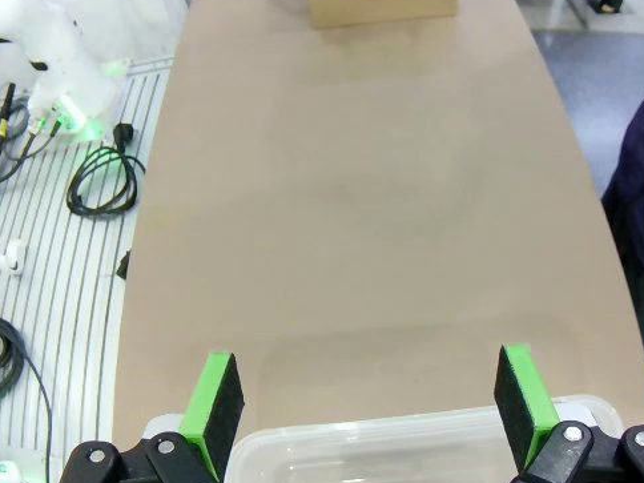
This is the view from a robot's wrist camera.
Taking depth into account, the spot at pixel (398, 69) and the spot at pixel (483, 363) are 44.2 centimeters apart.
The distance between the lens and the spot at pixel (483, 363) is 47.1 centimeters.
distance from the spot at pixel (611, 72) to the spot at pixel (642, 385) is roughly 191.4 centimeters
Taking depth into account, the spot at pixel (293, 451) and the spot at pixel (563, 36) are 224.0 centimeters apart.
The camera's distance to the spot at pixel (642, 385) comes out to 42.6 centimeters.
